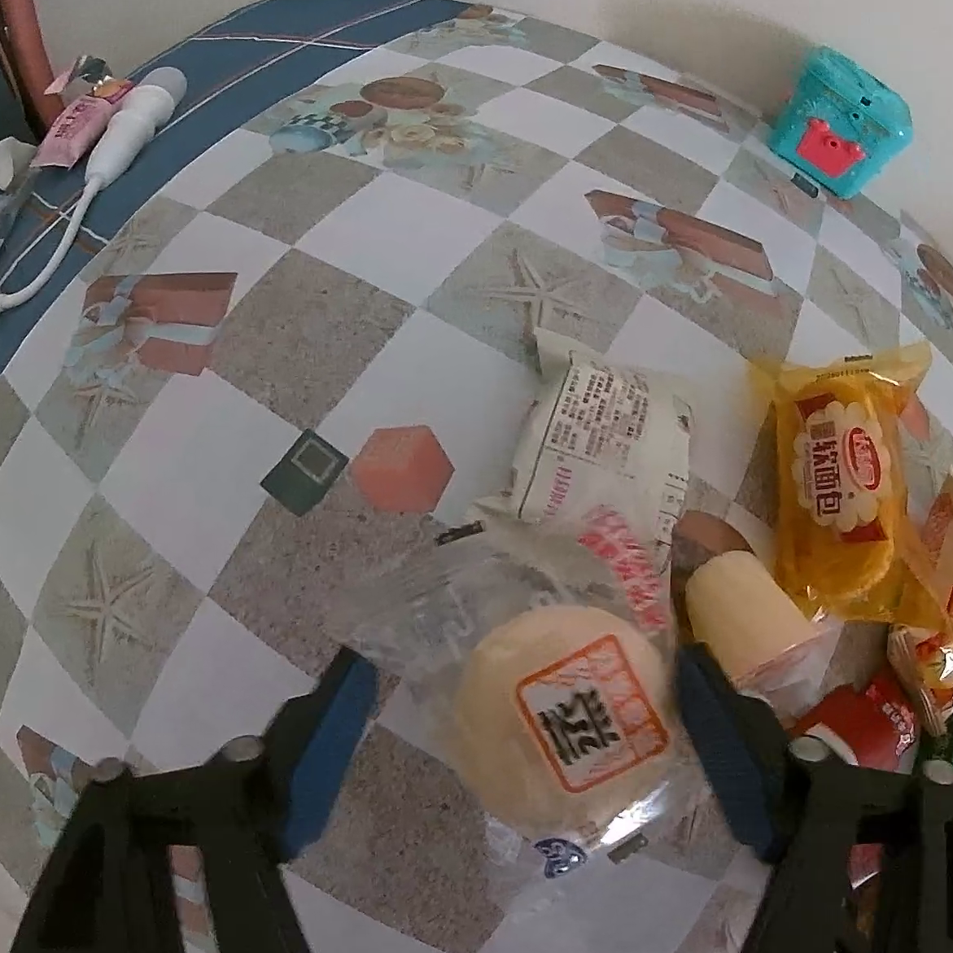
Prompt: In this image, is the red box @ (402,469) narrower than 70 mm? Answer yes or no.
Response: Yes.

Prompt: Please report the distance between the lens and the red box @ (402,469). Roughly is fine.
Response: The estimated depth of the red box @ (402,469) from the camera is 15 cm.

